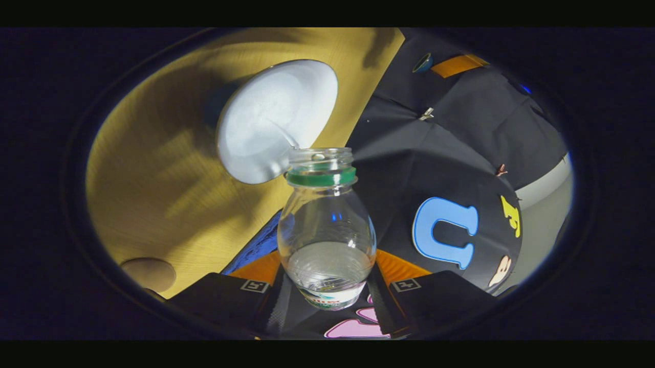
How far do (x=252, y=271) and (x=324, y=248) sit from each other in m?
0.060

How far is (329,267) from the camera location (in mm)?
85

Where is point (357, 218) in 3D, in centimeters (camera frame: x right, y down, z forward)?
(1.7, 1.5, 8.9)

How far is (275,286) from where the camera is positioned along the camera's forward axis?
0.245 ft

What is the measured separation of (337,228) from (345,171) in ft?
0.116

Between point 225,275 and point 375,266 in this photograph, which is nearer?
point 225,275

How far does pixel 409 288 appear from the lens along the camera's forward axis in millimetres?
62

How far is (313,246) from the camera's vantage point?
0.085 m

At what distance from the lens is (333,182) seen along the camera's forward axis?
7.9 cm

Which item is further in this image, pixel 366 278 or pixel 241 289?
pixel 366 278

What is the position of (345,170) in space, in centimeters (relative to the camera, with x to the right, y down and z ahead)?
(1.0, -1.6, 8.3)

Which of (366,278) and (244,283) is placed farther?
(366,278)

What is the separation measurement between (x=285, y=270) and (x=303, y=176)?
76 mm

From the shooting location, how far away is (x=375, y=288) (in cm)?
8.4

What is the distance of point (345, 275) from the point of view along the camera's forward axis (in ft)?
0.286

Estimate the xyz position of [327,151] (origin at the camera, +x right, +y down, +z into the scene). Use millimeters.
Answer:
(0, -27, 78)

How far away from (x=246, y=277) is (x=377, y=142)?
57.6cm

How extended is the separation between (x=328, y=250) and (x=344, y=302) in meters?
0.077

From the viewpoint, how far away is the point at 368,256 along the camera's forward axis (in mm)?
93

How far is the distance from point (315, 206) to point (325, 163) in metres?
0.026

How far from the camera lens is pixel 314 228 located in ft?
0.278
